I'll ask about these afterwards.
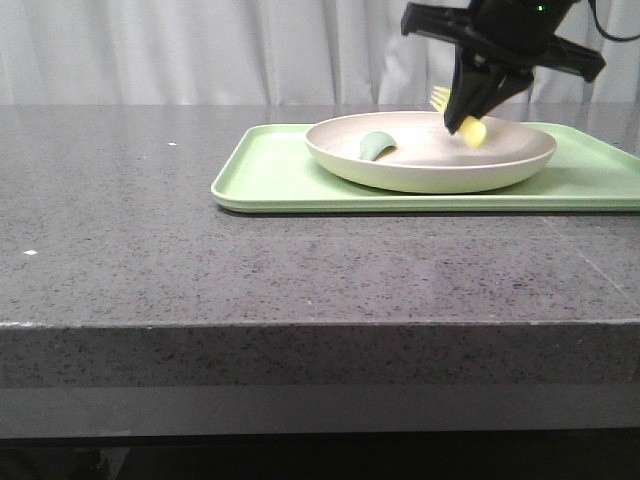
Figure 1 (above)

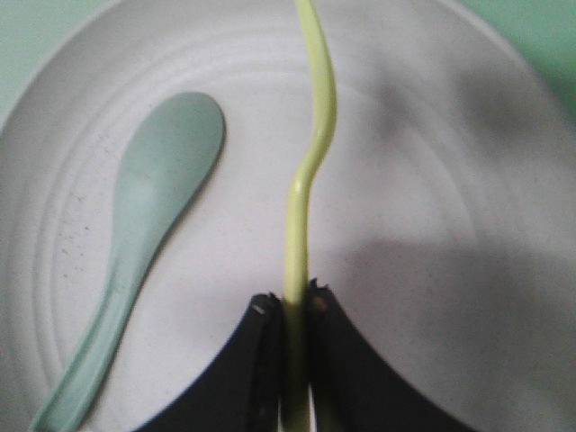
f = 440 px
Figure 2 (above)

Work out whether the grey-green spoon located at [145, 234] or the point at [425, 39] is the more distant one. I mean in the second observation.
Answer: the grey-green spoon located at [145, 234]
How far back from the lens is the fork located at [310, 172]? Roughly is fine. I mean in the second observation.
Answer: approximately 13 centimeters
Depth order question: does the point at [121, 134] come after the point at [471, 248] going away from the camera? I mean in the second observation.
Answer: yep
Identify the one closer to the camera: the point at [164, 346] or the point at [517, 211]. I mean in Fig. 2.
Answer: the point at [517, 211]
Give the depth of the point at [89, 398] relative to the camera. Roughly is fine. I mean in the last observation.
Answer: approximately 18 centimeters
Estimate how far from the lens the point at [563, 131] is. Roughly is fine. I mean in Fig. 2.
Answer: approximately 13 centimeters
